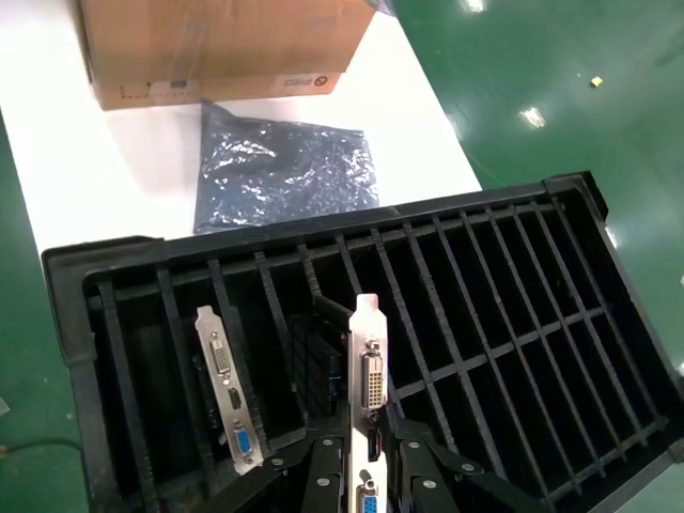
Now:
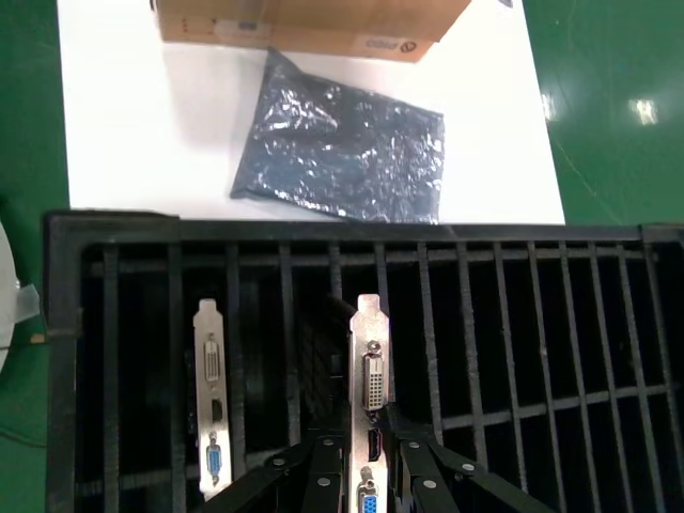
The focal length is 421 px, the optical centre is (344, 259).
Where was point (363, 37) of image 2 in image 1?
[281, 78]
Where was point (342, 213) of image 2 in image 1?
hidden
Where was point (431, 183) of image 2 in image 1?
[368, 188]
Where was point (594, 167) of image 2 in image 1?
[504, 164]
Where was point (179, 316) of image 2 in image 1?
[179, 330]
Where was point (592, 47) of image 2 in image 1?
[473, 65]
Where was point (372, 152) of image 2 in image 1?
[311, 172]
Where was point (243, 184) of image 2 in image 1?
[203, 219]
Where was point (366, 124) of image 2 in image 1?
[300, 150]
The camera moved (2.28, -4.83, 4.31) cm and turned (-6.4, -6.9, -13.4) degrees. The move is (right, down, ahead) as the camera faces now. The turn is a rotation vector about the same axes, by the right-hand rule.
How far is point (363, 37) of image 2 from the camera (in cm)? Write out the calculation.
Same point in image 1: (281, 78)
Lens distortion: small
Corrected for the turn = (281, 78) rotated by (6.4, 6.9, 13.4) degrees = (381, 16)
Shift in y = 16 - 37 = -21 px
Pixels from centre = 16 - 259 = -243 px
Depth = (focal length * move down - pixels from centre * move ahead) / shift = (421 * (-4.83) - (-243) * 4.31) / (-21) = (-2033.43 - (-1047.33)) / (-21) = -986.1 / (-21) = 47.0 cm
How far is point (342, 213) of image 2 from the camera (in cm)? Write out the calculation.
Same point in image 1: hidden, so can't triangulate
Depth by eye ≈ 45.9 cm
